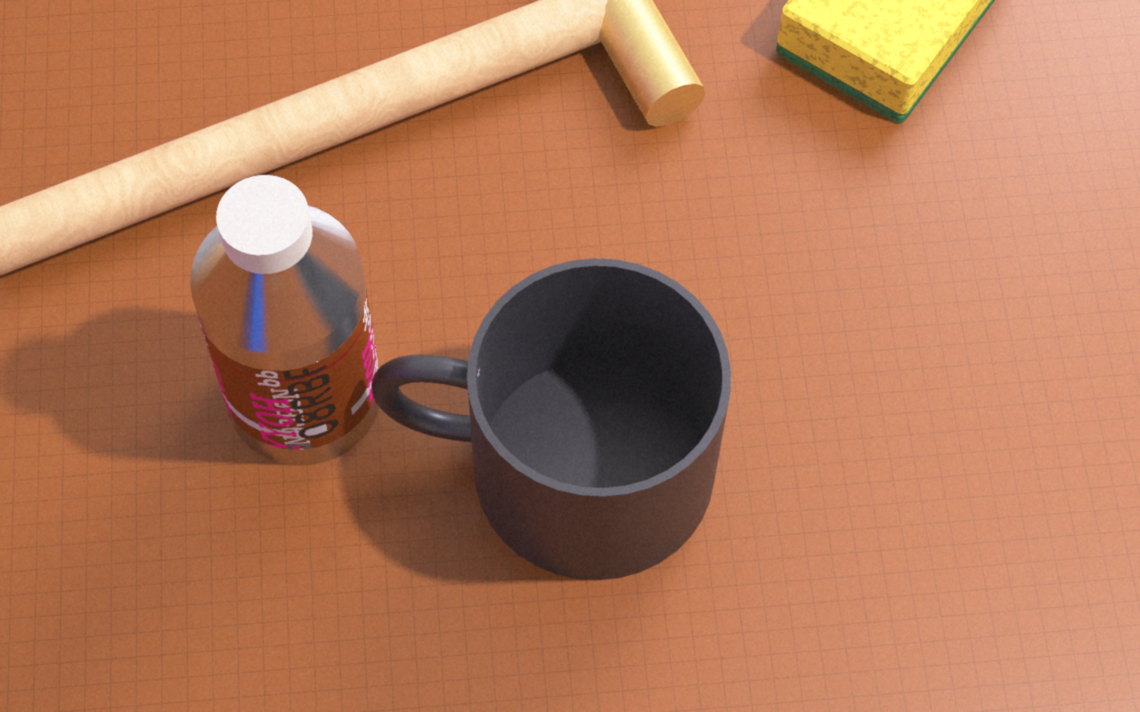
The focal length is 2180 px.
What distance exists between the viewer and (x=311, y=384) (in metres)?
0.763

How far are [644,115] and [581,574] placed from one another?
0.196 metres

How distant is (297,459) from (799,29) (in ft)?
0.878

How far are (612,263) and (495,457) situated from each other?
8.3 cm

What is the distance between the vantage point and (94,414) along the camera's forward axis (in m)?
0.831

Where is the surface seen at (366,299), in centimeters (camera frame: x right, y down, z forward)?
(-7.1, -2.0, 76.5)

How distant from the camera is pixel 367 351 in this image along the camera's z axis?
2.571ft

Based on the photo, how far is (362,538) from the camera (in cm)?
81.0

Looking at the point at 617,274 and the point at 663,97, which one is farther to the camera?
the point at 663,97

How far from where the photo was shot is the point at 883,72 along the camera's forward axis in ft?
2.853

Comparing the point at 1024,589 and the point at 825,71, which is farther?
the point at 825,71

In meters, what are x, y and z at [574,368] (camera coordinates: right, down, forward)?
(0.002, 0.005, 0.837)

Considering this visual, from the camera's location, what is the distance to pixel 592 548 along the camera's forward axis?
30.50 inches

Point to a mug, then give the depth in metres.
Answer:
[584,415], 0.828 metres

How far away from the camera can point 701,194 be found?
2.876 feet

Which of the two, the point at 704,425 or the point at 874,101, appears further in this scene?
the point at 874,101

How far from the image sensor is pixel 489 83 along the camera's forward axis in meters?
0.887

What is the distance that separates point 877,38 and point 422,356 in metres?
0.242
